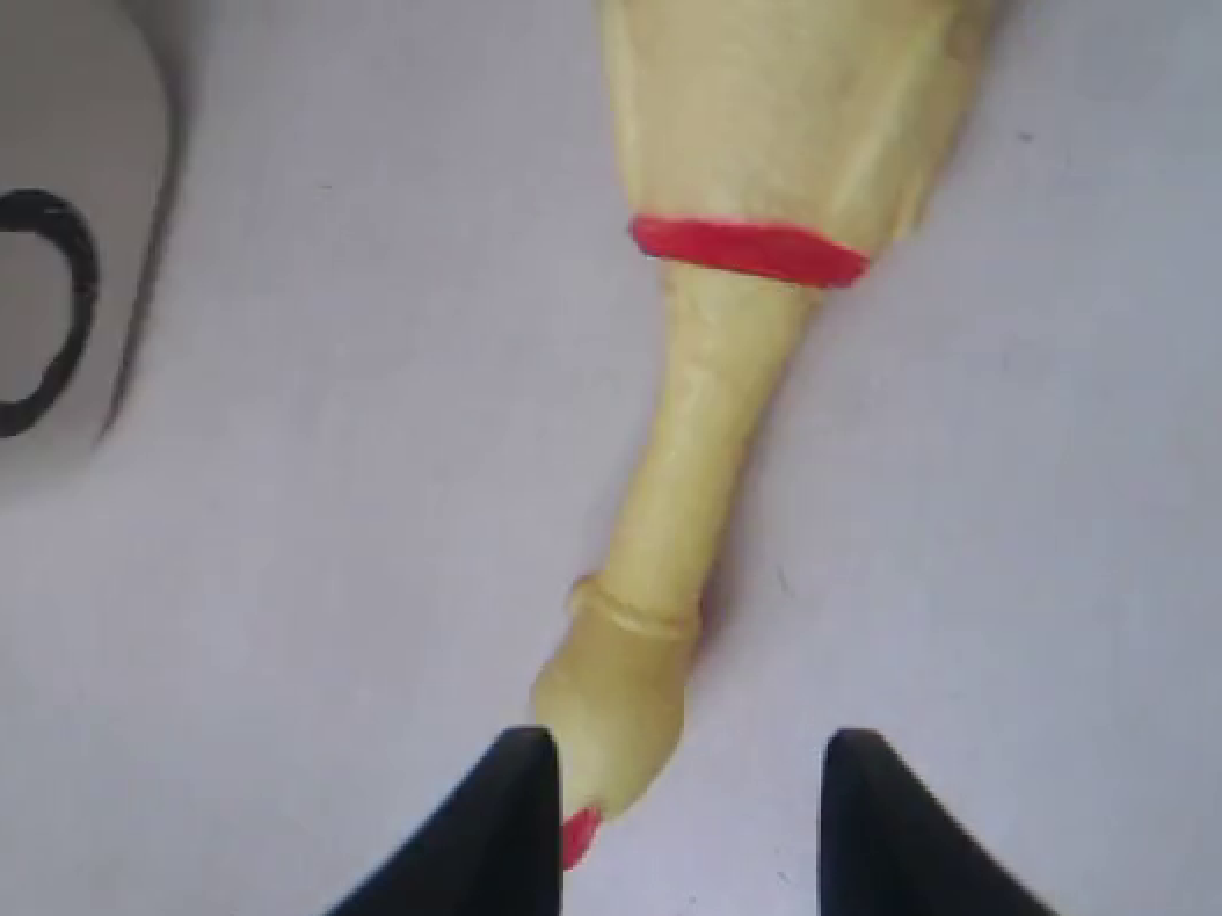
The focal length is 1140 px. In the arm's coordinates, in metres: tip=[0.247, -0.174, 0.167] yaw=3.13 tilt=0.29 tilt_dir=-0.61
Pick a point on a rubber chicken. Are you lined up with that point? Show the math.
Rubber chicken: pixel (784, 126)
Going straight down, the gripper lands at: (856, 499)
Gap right in the image: about -0.012 m
Gap up in the image: about 0.085 m
Image right, in the arm's axes = (cos(yaw), sin(yaw)) = (cos(3.13), sin(3.13)) = (-1.000, 0.012)
Image up, in the arm's axes = (-sin(yaw), cos(yaw)) = (-0.012, -1.000)
Move = gap right * image right + gap up * image up = -0.012 * (-1.000, 0.012) + 0.085 * (-0.012, -1.000) = (0.011, -0.085) m
Target = tip + move = (0.247, -0.174) + (0.011, -0.085) = (0.258, -0.259) m
Distance to move = sqrt(0.011^2 + (-0.085)^2) = 0.086 m
Lined up (within 0.02 m)? 0.086 >= 0.02, so no
